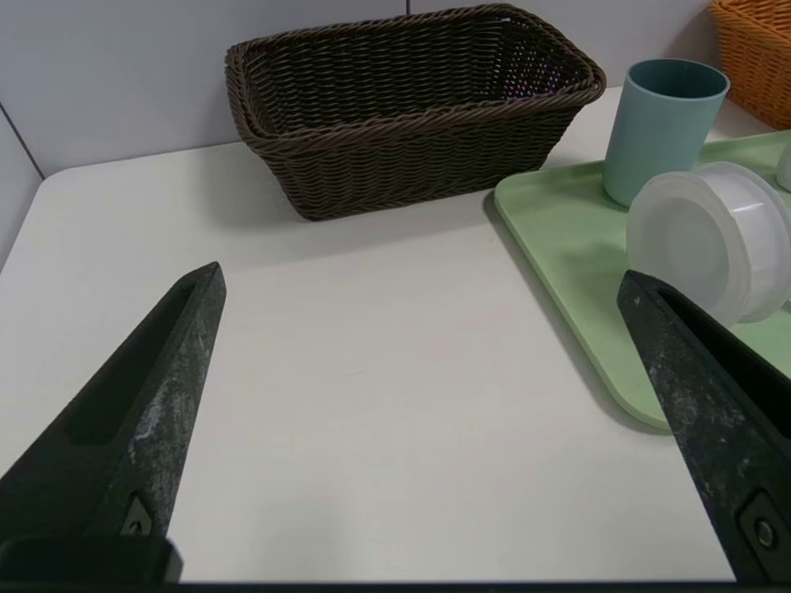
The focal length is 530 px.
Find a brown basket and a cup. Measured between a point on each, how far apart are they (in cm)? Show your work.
Brown basket: pixel (498, 79), depth ~ 55.0 cm
Cup: pixel (674, 120), depth ~ 38.3 cm
Difference across the image ~ 13.4 cm
Depth difference = 55.0 - 38.3 = 16.7 cm
Total distance = sqrt(difference across the image**2 + depth difference**2) = sqrt(13.4**2 + 16.7**2) = 21.4 cm
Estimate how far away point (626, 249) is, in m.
0.418
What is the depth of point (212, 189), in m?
0.518
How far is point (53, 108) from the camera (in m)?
0.514
